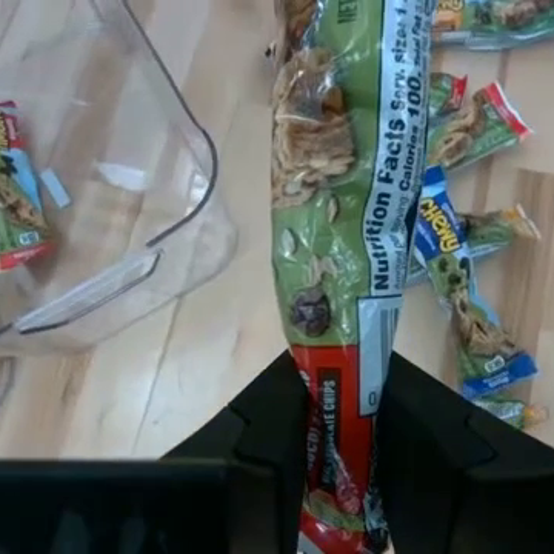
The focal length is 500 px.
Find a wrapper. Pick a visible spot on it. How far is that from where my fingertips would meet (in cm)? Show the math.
Where the fingertips would meet: pixel (341, 369), depth: about 11.0 cm
Wrapper: pixel (354, 45), depth: about 7.6 cm
Ahead = object depth - fingertip depth = 7.6 - 11.0 = -3.4 cm
Right of the fingertips: about -0.1 cm
Down from the fingertips: about -5.5 cm
Total distance = sqrt(ahead^2 + right^2 + down^2) = sqrt((-3.4)^2 + (-0.1)^2 + (-5.5)^2) = 6.5 cm
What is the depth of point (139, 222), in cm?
33.5
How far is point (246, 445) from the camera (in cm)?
6.3
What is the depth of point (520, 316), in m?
0.297
